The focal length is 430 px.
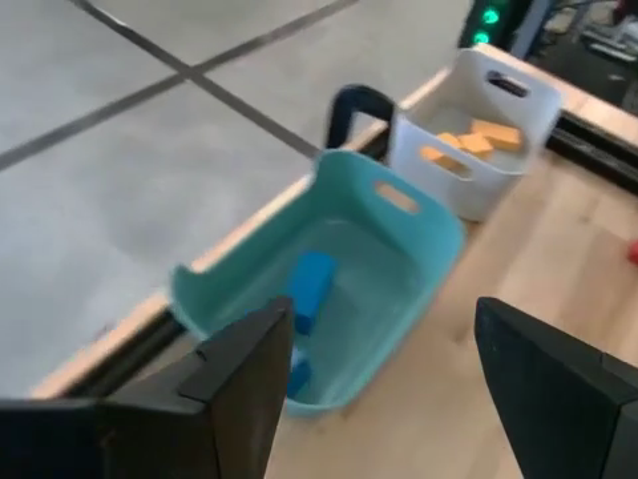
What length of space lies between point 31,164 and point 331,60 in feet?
4.459

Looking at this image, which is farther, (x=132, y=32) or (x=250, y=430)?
(x=132, y=32)

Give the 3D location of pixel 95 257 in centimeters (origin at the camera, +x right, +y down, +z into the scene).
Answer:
(-66.9, 5.5, 134.4)

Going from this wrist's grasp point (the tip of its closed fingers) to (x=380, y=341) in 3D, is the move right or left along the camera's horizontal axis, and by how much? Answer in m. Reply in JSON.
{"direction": "right", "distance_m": 0.032}

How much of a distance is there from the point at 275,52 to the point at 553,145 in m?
1.856

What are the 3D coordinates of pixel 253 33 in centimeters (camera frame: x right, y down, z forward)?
(-32.7, -103.7, 220.9)

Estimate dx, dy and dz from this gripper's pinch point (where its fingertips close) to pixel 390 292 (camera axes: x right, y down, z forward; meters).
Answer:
(0.044, 0.026, 0.269)

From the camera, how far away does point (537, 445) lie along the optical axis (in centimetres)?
7.6

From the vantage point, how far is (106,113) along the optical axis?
68.09 inches

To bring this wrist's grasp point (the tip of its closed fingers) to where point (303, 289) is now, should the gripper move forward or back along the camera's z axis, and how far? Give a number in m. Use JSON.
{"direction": "forward", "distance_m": 0.230}

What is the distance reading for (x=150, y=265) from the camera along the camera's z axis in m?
1.347

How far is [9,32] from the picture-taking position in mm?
1975

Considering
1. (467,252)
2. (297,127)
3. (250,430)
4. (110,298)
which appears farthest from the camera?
(297,127)

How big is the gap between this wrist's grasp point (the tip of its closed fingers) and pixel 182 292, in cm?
21.7

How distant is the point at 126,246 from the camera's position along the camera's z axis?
137.5cm

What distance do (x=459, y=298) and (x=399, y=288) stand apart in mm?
58

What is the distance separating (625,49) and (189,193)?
217.0cm

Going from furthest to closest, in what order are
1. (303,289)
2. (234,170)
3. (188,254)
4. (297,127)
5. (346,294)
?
(297,127)
(234,170)
(188,254)
(346,294)
(303,289)

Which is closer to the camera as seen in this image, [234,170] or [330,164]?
[330,164]

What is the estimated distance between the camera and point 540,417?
0.246 feet

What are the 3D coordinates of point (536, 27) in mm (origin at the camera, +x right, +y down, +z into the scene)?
(696, -679, 1320)

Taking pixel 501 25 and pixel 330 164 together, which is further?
pixel 501 25

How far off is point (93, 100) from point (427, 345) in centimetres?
182.5

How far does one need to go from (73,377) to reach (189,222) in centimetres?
119.2

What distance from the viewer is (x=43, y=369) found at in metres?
1.139

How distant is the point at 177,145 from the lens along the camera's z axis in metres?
1.662

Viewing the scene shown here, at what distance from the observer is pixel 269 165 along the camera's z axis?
1660mm
